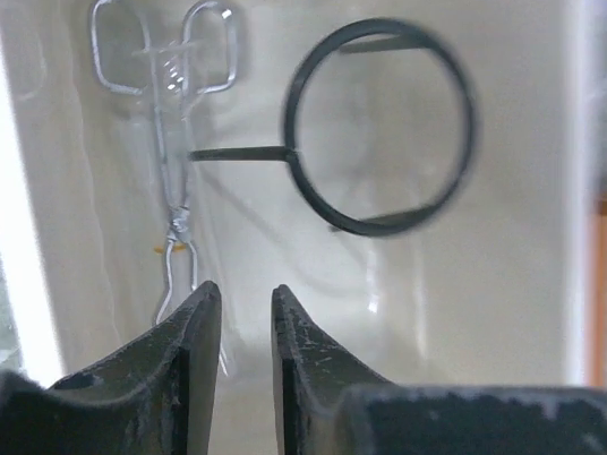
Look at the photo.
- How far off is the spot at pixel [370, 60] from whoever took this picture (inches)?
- 12.3 in or so.
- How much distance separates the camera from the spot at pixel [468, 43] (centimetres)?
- I'd say 23.7 cm.
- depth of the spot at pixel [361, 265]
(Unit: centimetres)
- It's roughly 33.4 cm from the lens.
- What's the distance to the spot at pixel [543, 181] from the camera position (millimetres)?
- The depth is 212 mm.
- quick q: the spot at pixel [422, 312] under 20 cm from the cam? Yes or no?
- No.
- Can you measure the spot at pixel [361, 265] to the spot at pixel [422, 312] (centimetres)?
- It's about 5.2 cm.
